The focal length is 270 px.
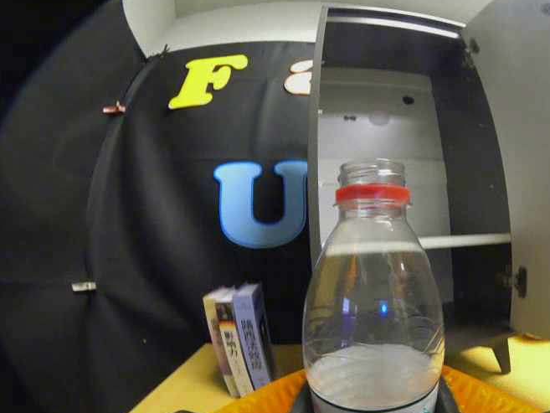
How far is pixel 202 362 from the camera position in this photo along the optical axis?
0.600m

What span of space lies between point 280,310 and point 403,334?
2.447 ft

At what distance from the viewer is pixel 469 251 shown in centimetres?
46.3

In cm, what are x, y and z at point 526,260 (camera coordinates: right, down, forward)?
(39.5, 8.9, 27.7)

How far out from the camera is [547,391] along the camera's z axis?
6.30 inches

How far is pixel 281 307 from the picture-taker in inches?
29.77

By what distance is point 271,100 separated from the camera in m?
0.916

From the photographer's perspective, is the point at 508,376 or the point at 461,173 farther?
the point at 461,173

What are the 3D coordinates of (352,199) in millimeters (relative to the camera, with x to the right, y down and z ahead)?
(30, -3, 100)

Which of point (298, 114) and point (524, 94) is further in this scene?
point (298, 114)

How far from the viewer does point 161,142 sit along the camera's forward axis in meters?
0.906

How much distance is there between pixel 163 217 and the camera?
2.793ft

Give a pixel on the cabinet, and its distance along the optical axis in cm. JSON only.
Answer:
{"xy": [416, 179], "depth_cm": 63.7}

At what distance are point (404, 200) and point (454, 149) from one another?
2.097ft

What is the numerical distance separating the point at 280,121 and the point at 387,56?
0.418m

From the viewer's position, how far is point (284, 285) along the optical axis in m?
0.767

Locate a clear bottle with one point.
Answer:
(374, 330)

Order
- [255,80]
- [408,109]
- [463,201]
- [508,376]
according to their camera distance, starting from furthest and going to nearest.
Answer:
1. [255,80]
2. [408,109]
3. [463,201]
4. [508,376]

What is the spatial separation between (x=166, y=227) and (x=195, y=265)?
0.175 metres
